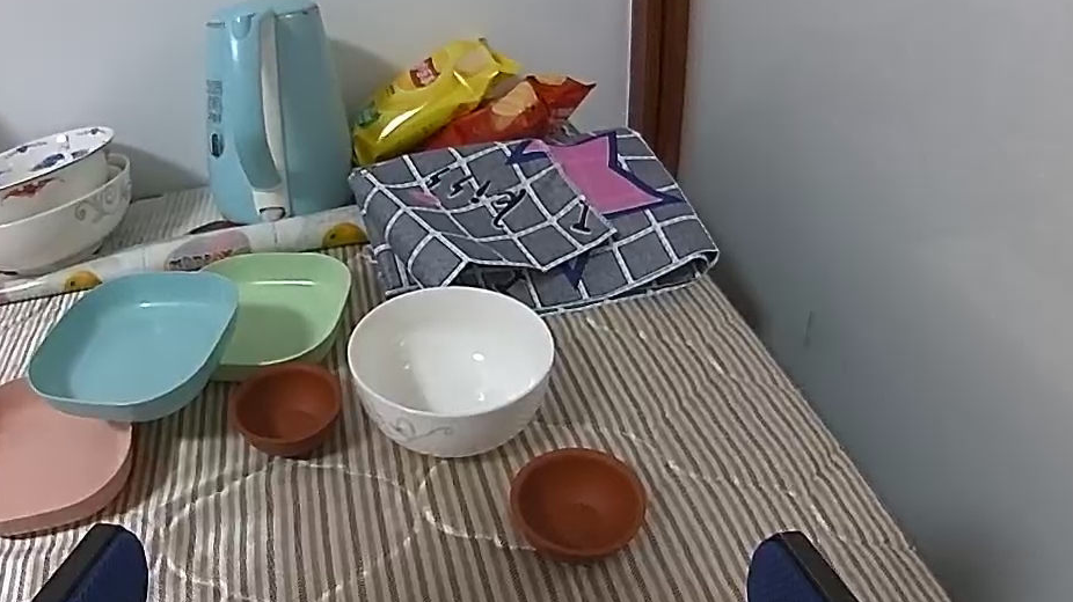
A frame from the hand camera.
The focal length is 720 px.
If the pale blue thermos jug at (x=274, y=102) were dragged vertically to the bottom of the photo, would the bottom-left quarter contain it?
Yes
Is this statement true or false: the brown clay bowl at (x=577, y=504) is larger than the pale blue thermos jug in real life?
False
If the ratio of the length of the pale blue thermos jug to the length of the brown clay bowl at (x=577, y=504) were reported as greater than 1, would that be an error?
No
